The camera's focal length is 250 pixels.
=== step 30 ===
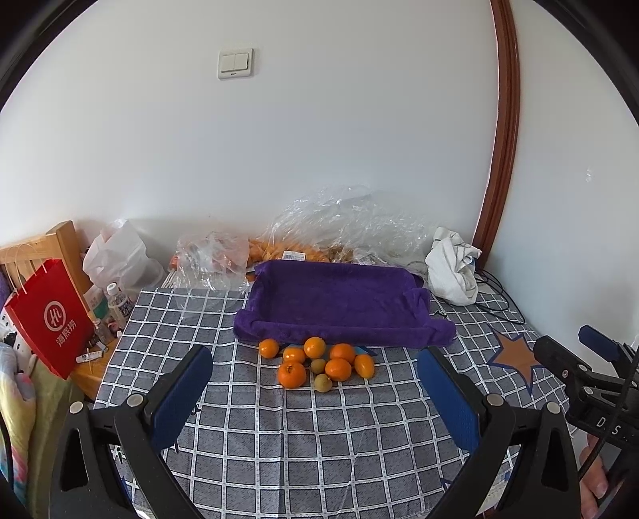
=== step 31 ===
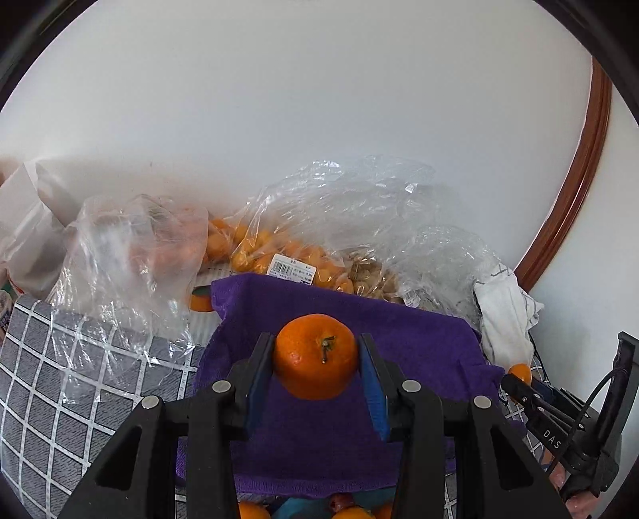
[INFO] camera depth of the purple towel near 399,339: 0.30 metres
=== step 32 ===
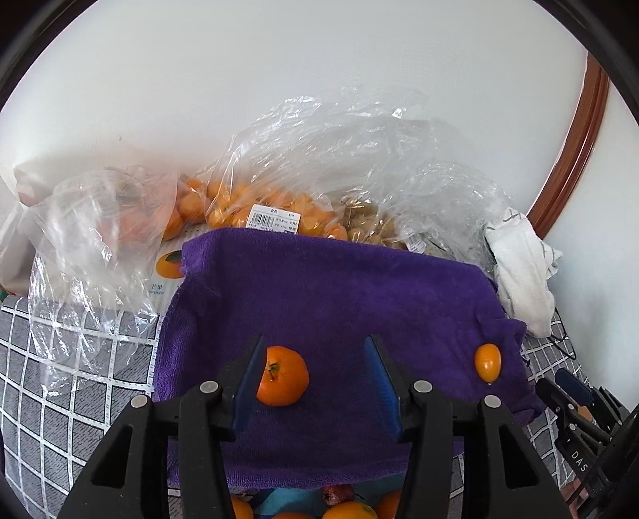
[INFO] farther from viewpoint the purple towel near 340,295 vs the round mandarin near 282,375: The purple towel
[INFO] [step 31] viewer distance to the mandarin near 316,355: 0.10 metres
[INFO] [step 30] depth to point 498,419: 0.05 metres
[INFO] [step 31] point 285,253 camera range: 0.31 metres
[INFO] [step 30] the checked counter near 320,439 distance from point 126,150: 0.83 metres
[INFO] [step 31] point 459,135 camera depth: 0.31 metres
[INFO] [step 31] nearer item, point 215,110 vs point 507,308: Point 215,110
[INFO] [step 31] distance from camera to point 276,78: 0.24 metres
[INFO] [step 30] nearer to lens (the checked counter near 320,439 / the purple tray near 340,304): The checked counter
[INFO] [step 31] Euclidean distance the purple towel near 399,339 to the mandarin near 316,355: 0.24 metres
